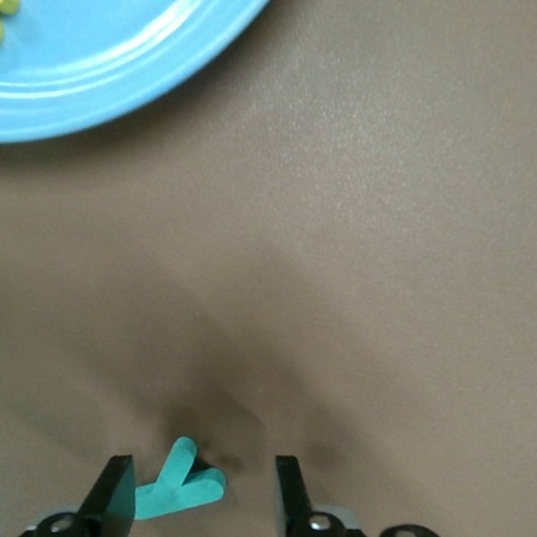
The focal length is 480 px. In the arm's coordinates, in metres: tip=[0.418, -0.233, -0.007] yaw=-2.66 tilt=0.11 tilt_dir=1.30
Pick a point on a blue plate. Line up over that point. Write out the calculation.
Blue plate: pixel (72, 67)
Spot straight below the gripper: (202, 481)
Offset right in the image ≈ -0.037 m
Offset up in the image ≈ 0.136 m
Image right, in the arm's axes = (cos(yaw), sin(yaw)) = (cos(-2.66), sin(-2.66)) = (-0.886, -0.463)
Image up, in the arm's axes = (-sin(yaw), cos(yaw)) = (0.463, -0.886)
Move = offset right · image right + offset up · image up = -0.037 · (-0.886, -0.463) + 0.136 · (0.463, -0.886) = (0.096, -0.103) m
Goal = tip + move = (0.418, -0.233) + (0.096, -0.103) = (0.514, -0.336) m
Length of the move = √(0.096² + (-0.103)²) = 0.141 m
Lined up before moving (within 0.02 m)? 0.141 ≥ 0.02, so no
